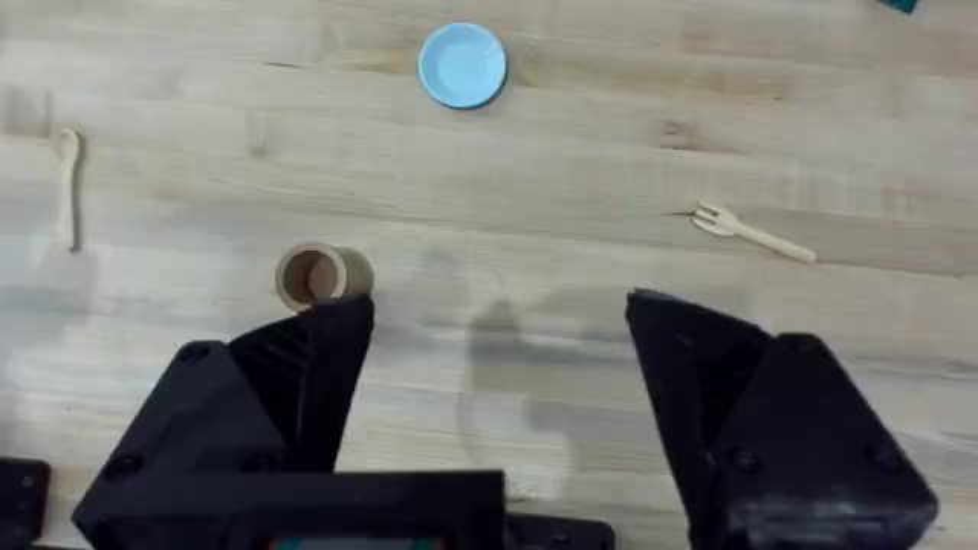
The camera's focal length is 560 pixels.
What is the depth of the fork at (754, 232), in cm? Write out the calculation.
Real span ≈ 11.3 cm
Edges: (693, 212), (814, 253)
Span in pixels = √((814 − 693)² + (253 − 212)²) = 128 px
Distance = focal length × real span / span in pixels = 560 × 11.3 / 128 = 49.4 cm
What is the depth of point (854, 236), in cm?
50.2
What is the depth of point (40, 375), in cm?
49.8
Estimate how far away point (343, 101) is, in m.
0.51
